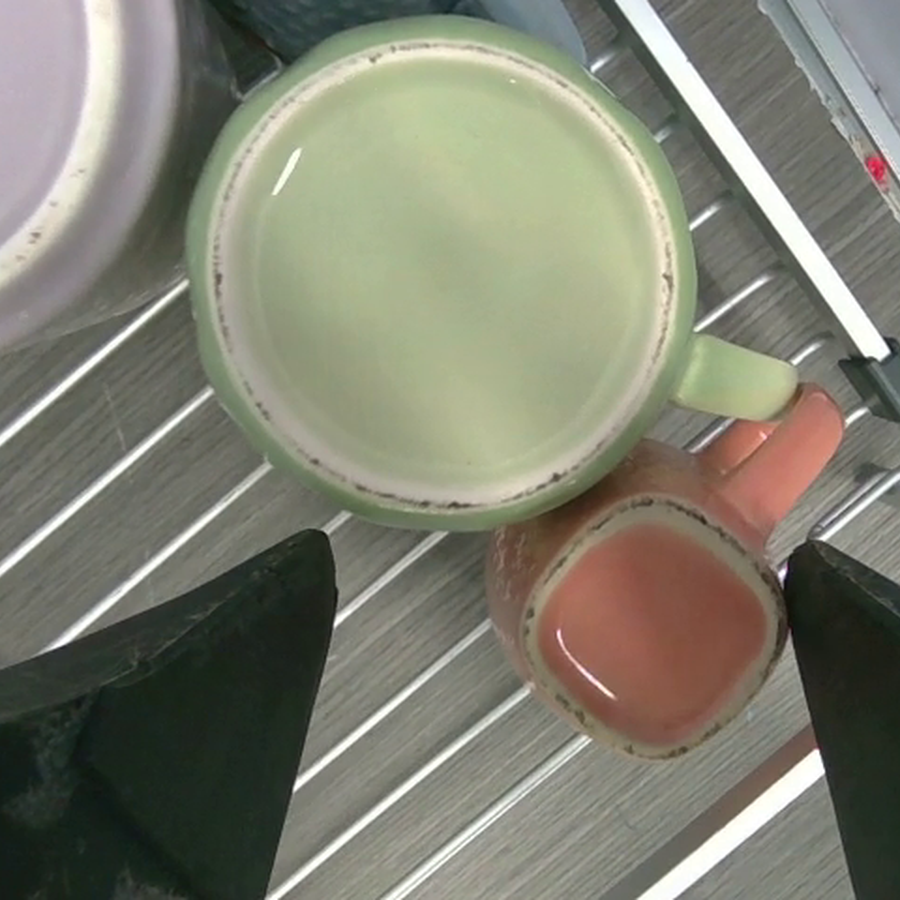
**Question:** Measuring in pixels up from the bottom edge of the photo, is the pale green glazed ceramic mug seen at (441,244) at a greater height than the smaller reddish-pink ceramic mug seen at (634,591)?
**Answer:** yes

**Question:** If something were placed exactly halfway between the pale green glazed ceramic mug seen at (441,244) and the smaller reddish-pink ceramic mug seen at (634,591), would it appear to the left of the pale green glazed ceramic mug seen at (441,244)?
**Answer:** no

**Question:** After a horizontal flip of this frame, like a selfie preview, where would the smaller reddish-pink ceramic mug seen at (634,591) appear: left or right?
**Answer:** left

